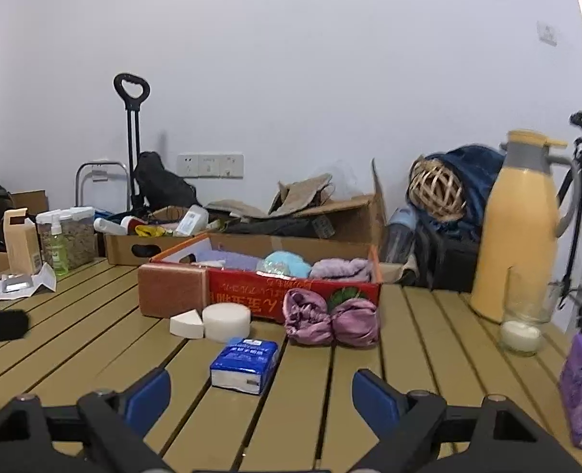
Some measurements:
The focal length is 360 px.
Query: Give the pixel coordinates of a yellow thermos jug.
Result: x=518, y=232
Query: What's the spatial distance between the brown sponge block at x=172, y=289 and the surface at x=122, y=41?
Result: Approx. 1290 mm
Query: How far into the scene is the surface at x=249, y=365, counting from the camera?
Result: Approx. 320 mm
